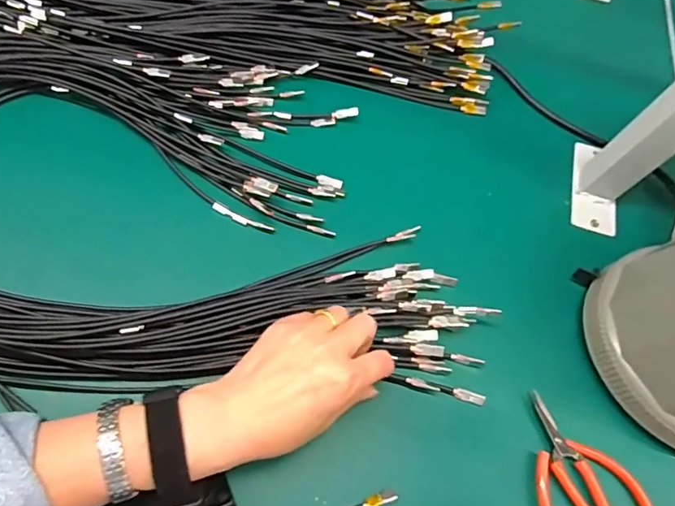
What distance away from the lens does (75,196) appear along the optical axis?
0.494m

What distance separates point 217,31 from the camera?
1.618ft

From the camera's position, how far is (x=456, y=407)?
406mm

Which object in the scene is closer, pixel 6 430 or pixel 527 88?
pixel 6 430

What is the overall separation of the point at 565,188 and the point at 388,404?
10.71 inches

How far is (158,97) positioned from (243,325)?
23.7 centimetres

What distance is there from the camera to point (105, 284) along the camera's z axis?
0.542 m

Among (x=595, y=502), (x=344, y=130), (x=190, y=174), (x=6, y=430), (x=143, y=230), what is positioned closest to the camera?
(x=6, y=430)

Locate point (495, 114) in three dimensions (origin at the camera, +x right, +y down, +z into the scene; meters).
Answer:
(0.157, -0.142, 0.533)

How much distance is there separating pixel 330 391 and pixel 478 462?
0.162 metres

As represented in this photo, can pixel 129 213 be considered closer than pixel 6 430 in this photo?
No

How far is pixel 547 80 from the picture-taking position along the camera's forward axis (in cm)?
56.3

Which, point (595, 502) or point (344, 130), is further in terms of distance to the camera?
point (344, 130)

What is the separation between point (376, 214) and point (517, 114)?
0.640ft

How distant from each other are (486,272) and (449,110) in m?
0.182

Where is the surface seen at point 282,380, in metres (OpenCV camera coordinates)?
(-0.035, 0.078, 0.306)

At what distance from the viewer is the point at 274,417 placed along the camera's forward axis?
0.297m

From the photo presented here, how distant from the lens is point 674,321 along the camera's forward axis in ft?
1.194

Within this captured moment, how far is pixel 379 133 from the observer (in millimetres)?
498

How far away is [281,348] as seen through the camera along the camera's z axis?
32.1 centimetres

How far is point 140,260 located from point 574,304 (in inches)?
17.22

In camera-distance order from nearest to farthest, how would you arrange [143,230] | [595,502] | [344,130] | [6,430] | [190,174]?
[6,430], [595,502], [190,174], [344,130], [143,230]

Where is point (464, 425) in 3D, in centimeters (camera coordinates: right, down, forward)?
(9.5, 13.2, 40.5)
